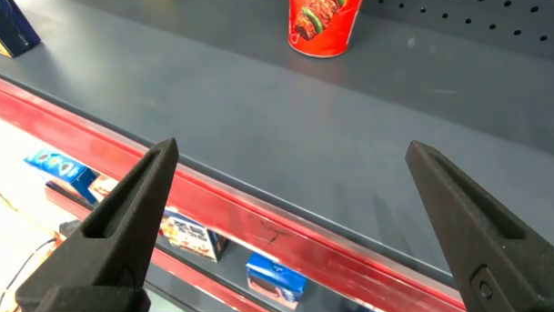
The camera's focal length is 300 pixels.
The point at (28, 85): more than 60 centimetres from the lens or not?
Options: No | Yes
No
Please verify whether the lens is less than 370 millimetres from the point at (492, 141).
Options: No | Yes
Yes
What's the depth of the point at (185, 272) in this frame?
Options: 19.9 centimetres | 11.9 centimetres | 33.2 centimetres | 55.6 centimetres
55.6 centimetres
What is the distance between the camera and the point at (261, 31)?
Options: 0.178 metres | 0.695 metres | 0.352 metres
0.352 metres
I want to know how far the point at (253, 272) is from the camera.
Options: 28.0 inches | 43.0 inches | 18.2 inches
18.2 inches
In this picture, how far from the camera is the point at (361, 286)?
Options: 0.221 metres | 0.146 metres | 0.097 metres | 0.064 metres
0.221 metres
